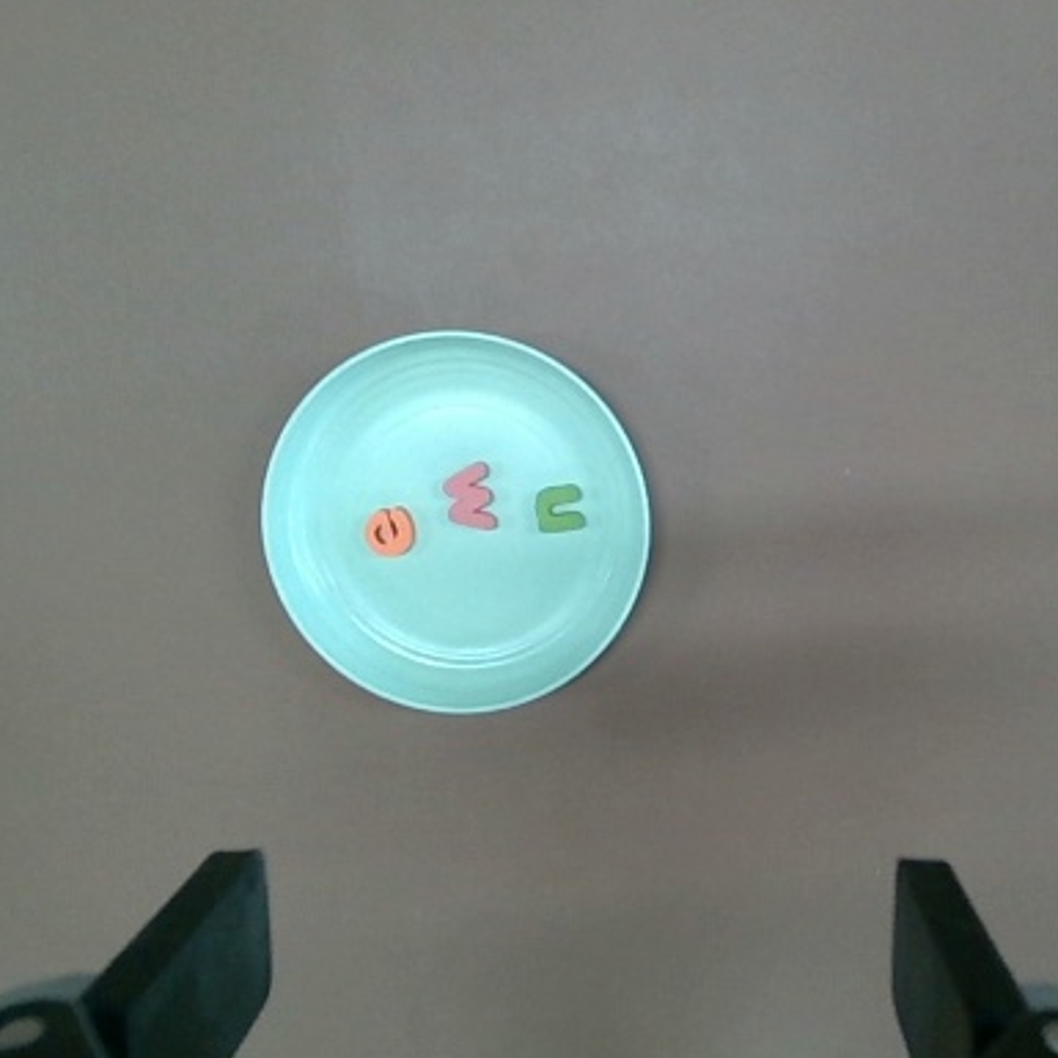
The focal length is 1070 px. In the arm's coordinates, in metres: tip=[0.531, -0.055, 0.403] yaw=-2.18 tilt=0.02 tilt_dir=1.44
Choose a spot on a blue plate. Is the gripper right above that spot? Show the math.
Blue plate: pixel (454, 496)
Where the gripper would land: (646, 517)
Gap right in the image ≈ -0.100 m
Gap up in the image ≈ 0.009 m
Image right, in the arm's axes = (cos(yaw), sin(yaw)) = (cos(-2.18), sin(-2.18)) = (-0.572, -0.820)
Image up, in the arm's axes = (-sin(yaw), cos(yaw)) = (0.820, -0.572)
Move = gap right × image right + gap up × image up = -0.100 × (-0.572, -0.820) + 0.009 × (0.820, -0.572) = (0.065, 0.077) m
Target = tip + move = (0.531, -0.055) + (0.065, 0.077) = (0.596, 0.022) m
Distance to move = √(0.065² + 0.077²) = 0.101 m
Lined up (within 0.02 m)? 0.101 ≥ 0.02, so no
